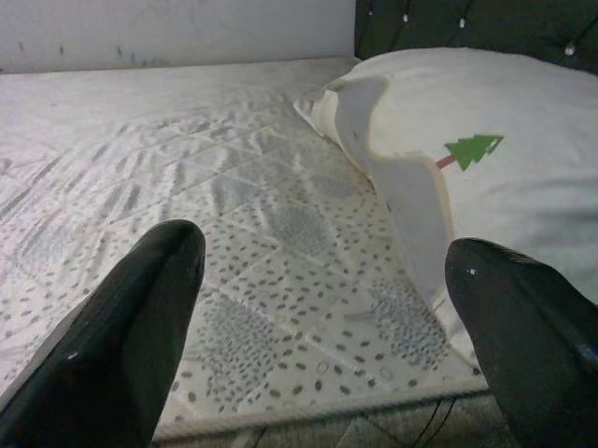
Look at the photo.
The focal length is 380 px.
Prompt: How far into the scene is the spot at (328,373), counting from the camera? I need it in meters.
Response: Estimated at 0.292 m.

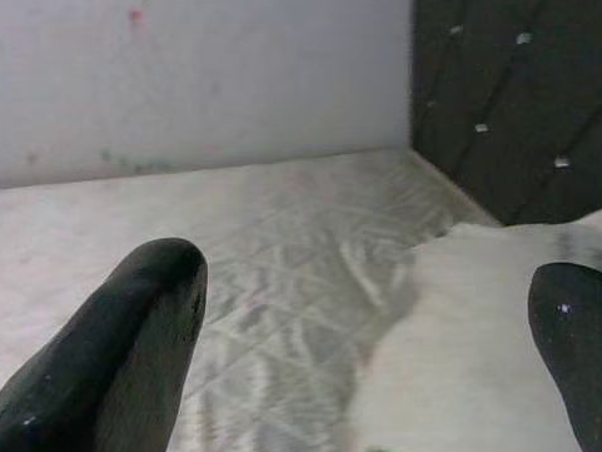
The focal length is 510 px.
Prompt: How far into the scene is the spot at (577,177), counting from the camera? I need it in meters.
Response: Estimated at 0.728 m.

